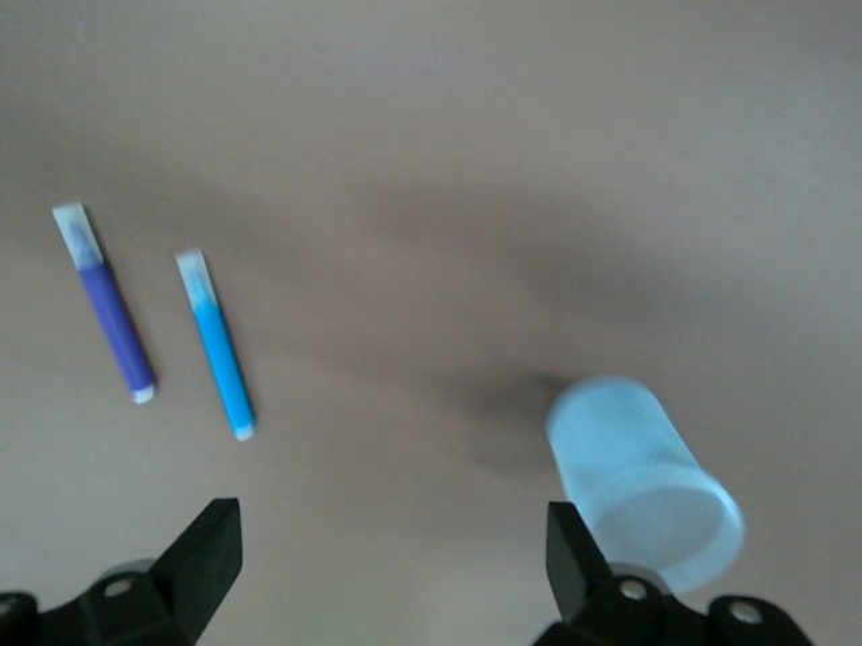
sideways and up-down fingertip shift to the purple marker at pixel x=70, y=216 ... Left: 202 mm, up: 107 mm.
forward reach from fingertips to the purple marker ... 156 mm.
